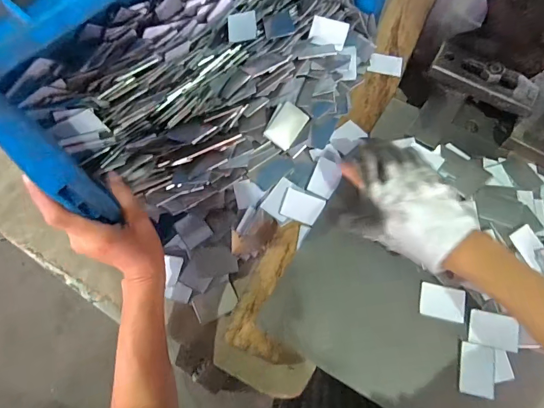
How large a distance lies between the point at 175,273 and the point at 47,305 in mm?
851

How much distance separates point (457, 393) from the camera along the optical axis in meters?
0.36

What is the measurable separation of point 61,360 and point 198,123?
0.97 meters

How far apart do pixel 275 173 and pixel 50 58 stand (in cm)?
25.6

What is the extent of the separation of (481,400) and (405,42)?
47.1cm

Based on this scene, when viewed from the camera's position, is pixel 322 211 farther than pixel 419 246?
Yes

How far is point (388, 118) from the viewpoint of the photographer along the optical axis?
49.9 centimetres

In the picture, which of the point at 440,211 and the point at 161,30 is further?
the point at 161,30

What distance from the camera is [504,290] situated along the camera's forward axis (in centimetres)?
29.5

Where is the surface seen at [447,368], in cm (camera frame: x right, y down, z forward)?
(17.6, 16.6, 36.6)

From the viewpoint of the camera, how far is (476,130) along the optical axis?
48.6cm

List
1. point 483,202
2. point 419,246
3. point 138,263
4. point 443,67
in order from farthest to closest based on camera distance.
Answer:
point 443,67 → point 483,202 → point 138,263 → point 419,246

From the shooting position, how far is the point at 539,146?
0.45 m

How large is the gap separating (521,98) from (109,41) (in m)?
0.48

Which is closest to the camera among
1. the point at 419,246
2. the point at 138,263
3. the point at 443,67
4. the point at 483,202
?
the point at 419,246

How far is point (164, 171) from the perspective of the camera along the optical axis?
0.43 m

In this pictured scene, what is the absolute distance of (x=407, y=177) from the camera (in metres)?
0.35

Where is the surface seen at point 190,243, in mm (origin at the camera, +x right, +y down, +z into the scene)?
(-94, 46, 455)

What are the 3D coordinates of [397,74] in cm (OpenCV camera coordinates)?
(17.6, -18.1, 52.0)

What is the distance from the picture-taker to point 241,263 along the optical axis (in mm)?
465

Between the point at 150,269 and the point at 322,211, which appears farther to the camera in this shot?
the point at 322,211

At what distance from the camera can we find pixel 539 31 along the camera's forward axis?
0.52 metres

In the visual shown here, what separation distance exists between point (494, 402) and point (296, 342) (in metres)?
0.20
